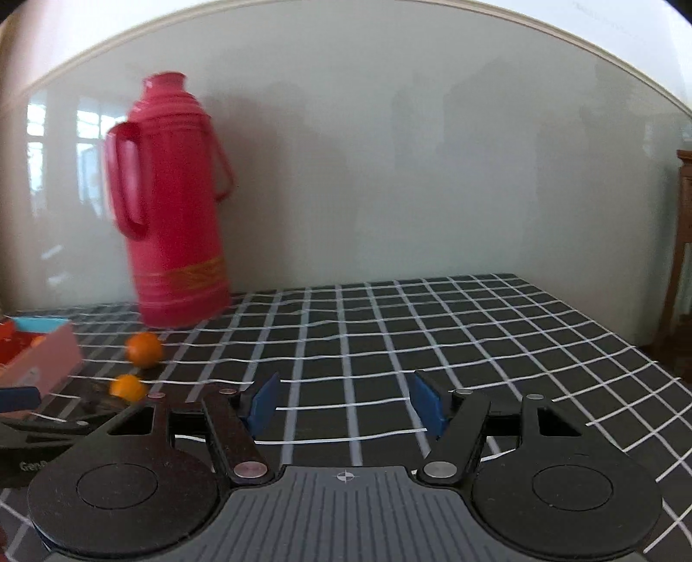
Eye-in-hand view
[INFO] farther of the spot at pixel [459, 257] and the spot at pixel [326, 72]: The spot at pixel [459, 257]
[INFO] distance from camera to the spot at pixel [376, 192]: 50 cm
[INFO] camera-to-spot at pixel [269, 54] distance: 42 cm
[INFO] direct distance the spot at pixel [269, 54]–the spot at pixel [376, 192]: 31 cm
